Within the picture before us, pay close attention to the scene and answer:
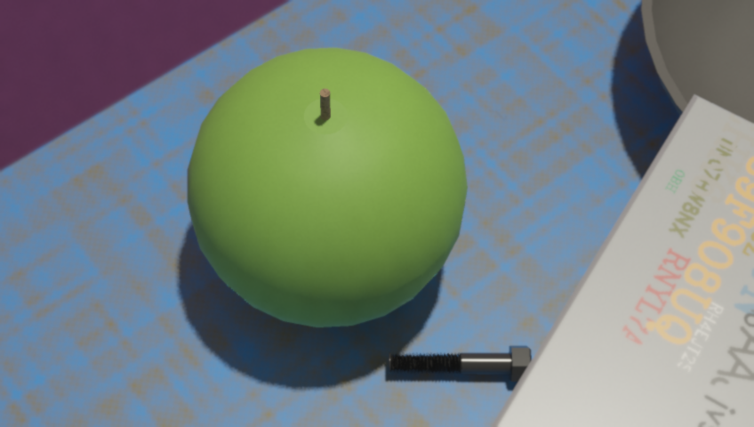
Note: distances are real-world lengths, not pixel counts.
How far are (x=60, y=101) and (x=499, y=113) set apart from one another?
42.8cm

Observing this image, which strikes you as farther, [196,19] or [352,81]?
[196,19]

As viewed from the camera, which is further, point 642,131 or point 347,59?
point 642,131

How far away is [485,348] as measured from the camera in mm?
372

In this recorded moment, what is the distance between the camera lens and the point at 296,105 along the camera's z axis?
328 mm

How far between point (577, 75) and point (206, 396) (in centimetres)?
15.5

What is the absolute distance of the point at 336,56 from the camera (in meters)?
0.342

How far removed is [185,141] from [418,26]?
85 millimetres

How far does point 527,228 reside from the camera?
39.1 centimetres

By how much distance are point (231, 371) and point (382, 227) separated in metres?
0.072

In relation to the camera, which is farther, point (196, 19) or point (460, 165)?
point (196, 19)

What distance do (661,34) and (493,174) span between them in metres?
0.066

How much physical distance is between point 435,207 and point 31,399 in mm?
125

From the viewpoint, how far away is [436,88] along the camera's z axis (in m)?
0.415

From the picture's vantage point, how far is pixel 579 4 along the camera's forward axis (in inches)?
17.03

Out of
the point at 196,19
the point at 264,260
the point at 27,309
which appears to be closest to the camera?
the point at 264,260

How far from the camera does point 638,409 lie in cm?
17.2

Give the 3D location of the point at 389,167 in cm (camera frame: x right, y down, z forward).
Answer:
(0.3, -1.1, 32.4)

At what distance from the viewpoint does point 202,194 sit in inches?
13.22

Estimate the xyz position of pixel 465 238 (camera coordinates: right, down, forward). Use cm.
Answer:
(2.6, 0.7, 38.9)

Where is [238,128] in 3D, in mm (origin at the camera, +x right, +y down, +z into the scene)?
(-35, -21, 330)

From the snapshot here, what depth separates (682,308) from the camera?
179 millimetres

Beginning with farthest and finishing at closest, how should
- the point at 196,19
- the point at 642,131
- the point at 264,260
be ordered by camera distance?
the point at 196,19 > the point at 642,131 > the point at 264,260
